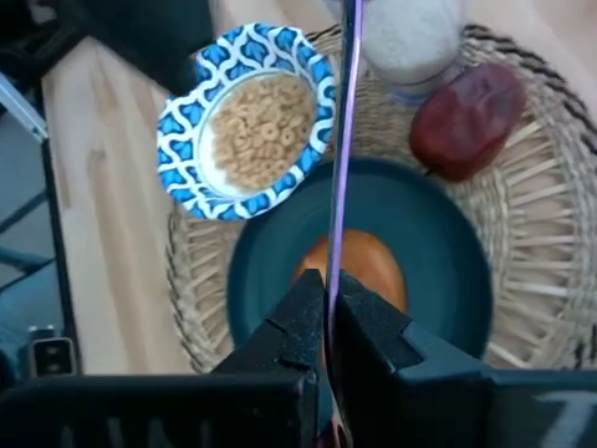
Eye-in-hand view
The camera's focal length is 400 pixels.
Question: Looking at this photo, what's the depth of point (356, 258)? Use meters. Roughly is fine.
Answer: approx. 0.31 meters

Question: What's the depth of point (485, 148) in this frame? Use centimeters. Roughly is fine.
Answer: approx. 25 centimeters

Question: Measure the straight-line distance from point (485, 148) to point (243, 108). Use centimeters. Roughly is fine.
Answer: approx. 23 centimeters

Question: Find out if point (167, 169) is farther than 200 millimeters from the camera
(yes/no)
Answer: yes

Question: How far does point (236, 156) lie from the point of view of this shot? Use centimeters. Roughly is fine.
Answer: approx. 39 centimeters

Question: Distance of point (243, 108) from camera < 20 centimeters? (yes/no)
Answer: no

